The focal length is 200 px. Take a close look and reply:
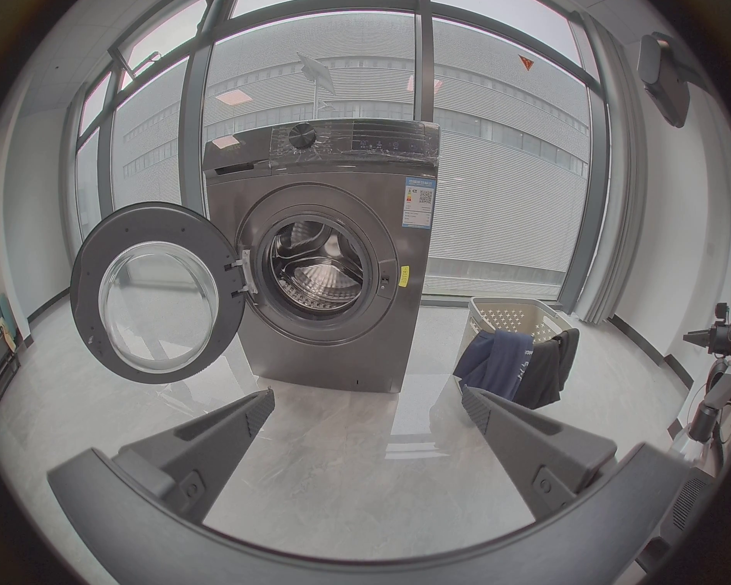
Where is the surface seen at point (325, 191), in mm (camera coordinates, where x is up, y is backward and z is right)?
(225, -412, -88)

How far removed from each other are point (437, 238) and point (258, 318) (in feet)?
3.624

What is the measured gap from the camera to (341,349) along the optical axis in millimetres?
608

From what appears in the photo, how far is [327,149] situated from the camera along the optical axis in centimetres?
36.2

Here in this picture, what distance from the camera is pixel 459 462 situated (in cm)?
46.1

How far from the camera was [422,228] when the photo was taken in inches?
17.14

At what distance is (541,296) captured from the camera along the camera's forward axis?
1.380m

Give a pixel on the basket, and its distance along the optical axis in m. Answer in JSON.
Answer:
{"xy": [517, 319], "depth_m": 0.731}

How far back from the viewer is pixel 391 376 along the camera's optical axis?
0.654 metres

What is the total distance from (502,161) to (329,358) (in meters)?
1.469

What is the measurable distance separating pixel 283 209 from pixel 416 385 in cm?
76.3

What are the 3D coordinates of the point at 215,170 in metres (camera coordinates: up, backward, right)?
(0.308, -0.384, -0.379)

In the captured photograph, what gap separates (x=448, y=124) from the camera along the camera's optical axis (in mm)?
904

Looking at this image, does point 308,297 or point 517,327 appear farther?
point 517,327

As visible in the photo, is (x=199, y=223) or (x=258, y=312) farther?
(x=258, y=312)

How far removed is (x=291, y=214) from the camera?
0.442 m

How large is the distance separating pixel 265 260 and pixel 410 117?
1.077 meters
